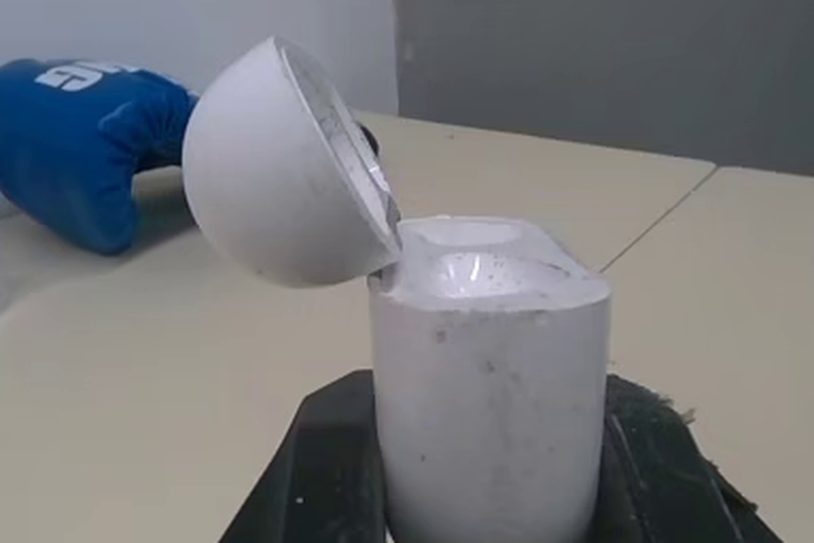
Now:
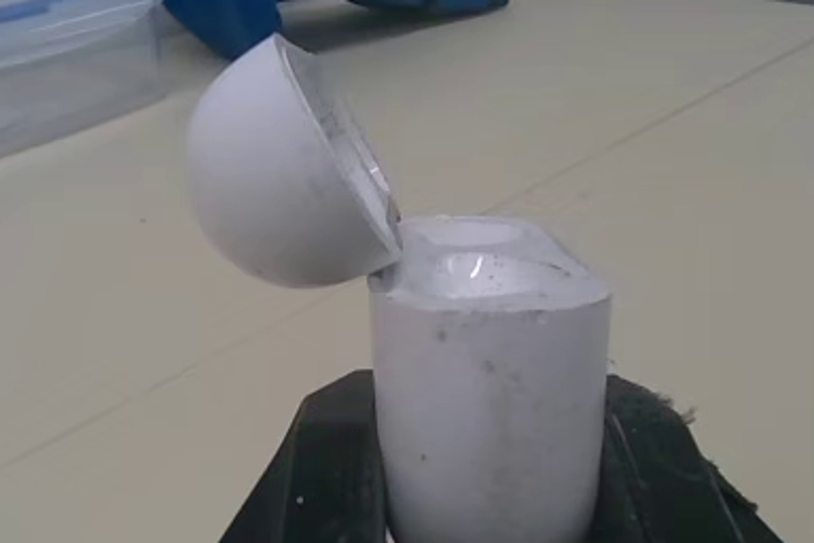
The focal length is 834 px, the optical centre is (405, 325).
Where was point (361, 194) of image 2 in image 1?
moved
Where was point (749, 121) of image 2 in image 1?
[643, 303]
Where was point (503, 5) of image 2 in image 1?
hidden
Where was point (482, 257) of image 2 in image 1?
moved
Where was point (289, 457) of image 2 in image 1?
on the gripper
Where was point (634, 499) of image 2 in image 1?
on the gripper
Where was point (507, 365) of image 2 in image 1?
moved
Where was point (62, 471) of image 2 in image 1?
out of view
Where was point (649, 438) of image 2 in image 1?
on the gripper
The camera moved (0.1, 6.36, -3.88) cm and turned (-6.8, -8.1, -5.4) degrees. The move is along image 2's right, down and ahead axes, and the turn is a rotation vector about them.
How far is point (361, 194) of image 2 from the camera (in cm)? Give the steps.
Same point in image 1: it moved, so can't triangulate
Depth by eye ~ 6.9 cm
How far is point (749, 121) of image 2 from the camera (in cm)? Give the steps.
Same point in image 1: (643, 303)
Lens distortion: small
With the camera's turn undone = (643, 303) rotated by (6.8, 8.1, 5.4) degrees = (786, 229)
Parallax in y = 229 - 121 = 108 px
Pixels from centre = 229 - 325 = -96 px
Depth = (focal length * move down - pixels from centre * move ahead) / parallax = (834 * 6.36 - (-96) * (-3.88)) / 108 = (5304.24 - 372.48) / 108 = 4931.76 / 108 = 45.7 cm
